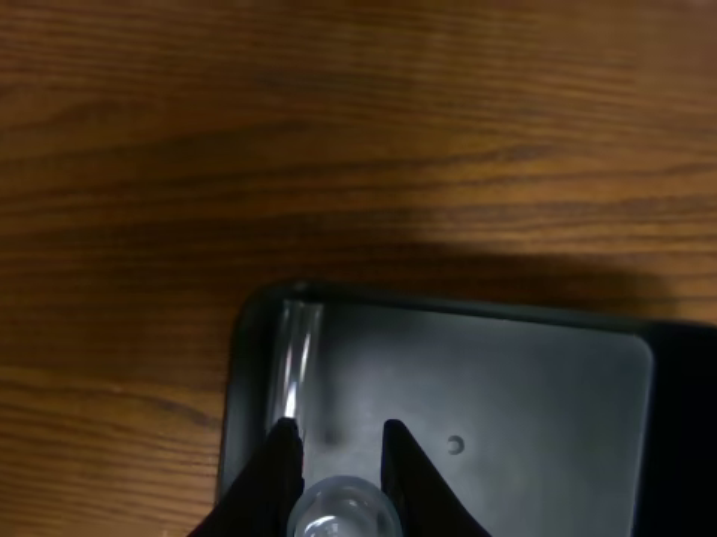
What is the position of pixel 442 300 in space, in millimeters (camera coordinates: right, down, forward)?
(35, 13, 203)

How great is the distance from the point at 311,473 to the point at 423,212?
12.4cm

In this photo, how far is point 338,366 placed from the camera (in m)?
0.21

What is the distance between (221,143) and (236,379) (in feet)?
0.34

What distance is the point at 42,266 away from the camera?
0.679ft

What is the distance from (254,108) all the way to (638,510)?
24.4 cm

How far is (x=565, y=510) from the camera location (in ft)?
0.70

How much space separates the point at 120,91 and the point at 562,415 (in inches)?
9.52

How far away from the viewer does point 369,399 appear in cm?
21.0

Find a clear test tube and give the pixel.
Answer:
(338, 516)

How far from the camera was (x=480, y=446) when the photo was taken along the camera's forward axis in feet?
0.70

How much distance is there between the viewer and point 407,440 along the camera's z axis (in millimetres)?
88

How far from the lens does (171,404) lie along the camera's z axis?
20.9cm

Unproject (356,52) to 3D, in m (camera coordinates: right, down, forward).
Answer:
(-0.001, -0.095, 0.214)

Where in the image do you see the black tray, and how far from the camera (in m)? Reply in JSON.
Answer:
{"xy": [544, 390], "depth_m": 0.214}

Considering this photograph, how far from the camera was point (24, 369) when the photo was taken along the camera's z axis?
206 millimetres
